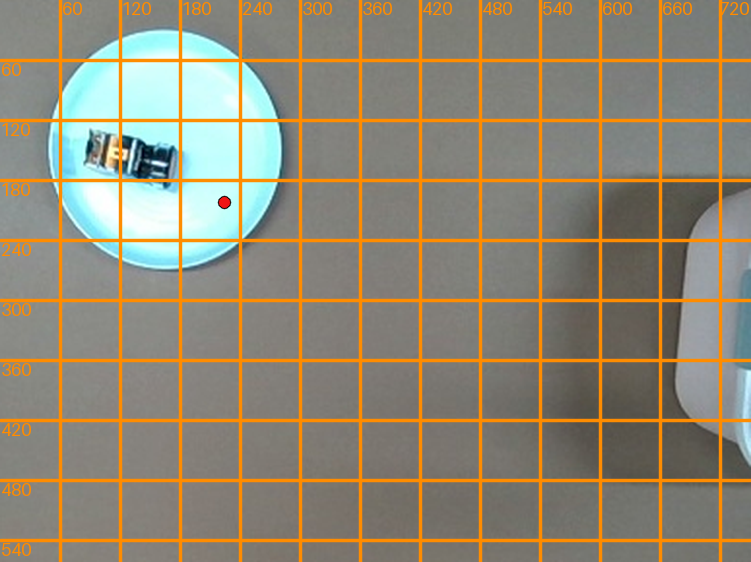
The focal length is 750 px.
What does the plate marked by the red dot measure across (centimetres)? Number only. 18.6
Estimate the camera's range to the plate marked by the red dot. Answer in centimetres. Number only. 61.3
